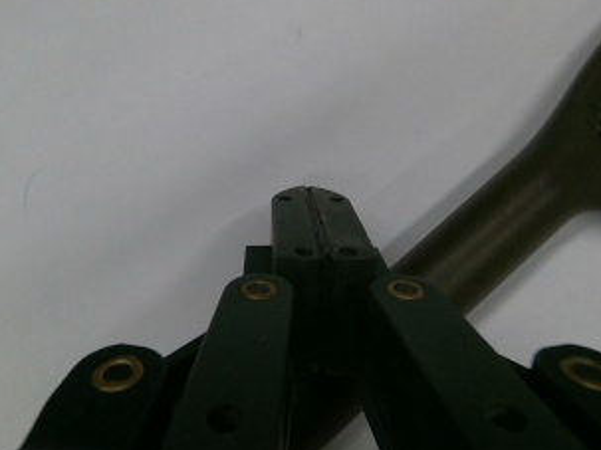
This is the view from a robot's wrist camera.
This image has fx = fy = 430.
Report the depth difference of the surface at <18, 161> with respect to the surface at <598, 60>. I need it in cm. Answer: It's 3.2 centimetres farther away.
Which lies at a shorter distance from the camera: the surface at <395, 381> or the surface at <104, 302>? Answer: It looks like the surface at <395, 381> is nearer.
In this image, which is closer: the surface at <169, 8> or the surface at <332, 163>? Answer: Should be the surface at <332, 163>.
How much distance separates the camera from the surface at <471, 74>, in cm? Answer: Maybe 12.3 centimetres.
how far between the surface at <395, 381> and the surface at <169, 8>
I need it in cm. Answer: That's roughly 13.9 centimetres.
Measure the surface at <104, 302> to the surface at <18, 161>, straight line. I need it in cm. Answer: ~5.9 centimetres
